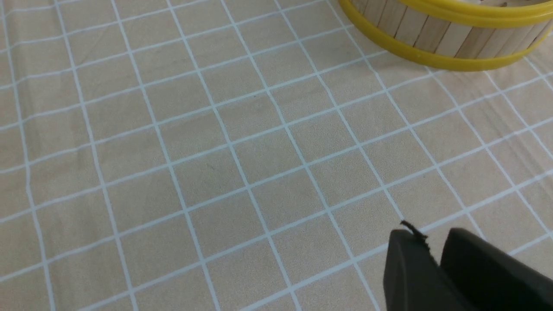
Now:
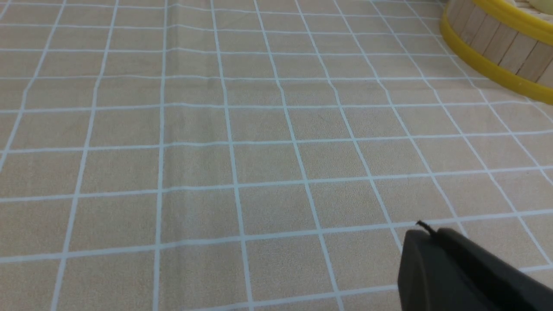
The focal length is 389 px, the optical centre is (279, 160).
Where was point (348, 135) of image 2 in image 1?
[239, 185]
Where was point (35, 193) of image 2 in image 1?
out of view
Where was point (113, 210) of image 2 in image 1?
out of view
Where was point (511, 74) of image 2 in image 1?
[408, 47]
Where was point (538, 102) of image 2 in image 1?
[439, 73]
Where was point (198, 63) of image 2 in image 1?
[60, 129]
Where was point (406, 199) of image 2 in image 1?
[302, 252]
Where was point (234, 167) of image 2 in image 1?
[122, 269]
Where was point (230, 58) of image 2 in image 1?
[97, 109]
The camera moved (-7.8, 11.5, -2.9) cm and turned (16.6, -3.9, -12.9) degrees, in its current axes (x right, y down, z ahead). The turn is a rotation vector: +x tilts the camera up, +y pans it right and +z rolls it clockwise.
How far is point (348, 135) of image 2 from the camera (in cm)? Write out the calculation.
Match in image 1: (239, 185)
Lens distortion: small
Without the rotation = (239, 185) rotated by (-16.6, 3.9, 12.9) degrees = (246, 295)
Disparity in y = 295 − 135 = 160 px
Pixels from centre = 295 − 160 = 135 px
Depth = (focal length × move down − pixels from centre × move ahead) ÷ disparity = (389 × 11.5 − 135 × (-2.9)) ÷ 160 = (4473.5 − (-391.5)) ÷ 160 = 4865 ÷ 160 = 30.4 cm
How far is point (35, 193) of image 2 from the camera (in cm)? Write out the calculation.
Match in image 1: out of view, so can't triangulate
Estimated depth ≈ 22.9 cm
